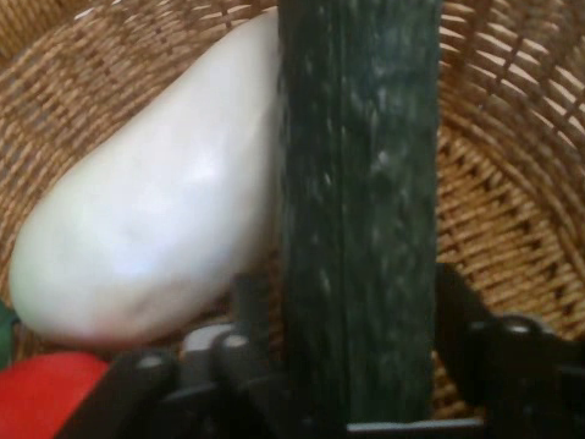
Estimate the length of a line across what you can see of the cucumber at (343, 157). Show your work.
Physical span ≈ 3.4 cm
Edge pixels: (283, 157), (435, 159)
Span in pixels = √((435 − 283)² + (159 − 157)²) = 152 px
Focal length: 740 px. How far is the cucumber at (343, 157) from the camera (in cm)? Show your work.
Depth = focal length × physical span ÷ span in pixels = 740 × 3.4 ÷ 152 = 16.6 cm
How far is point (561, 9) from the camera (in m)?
0.199
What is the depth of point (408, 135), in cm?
16.4
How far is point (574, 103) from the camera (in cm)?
20.8
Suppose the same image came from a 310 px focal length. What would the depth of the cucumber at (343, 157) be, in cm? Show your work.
Depth = focal length × physical span ÷ span in pixels = 310 × 3.4 ÷ 152 = 6.9 cm
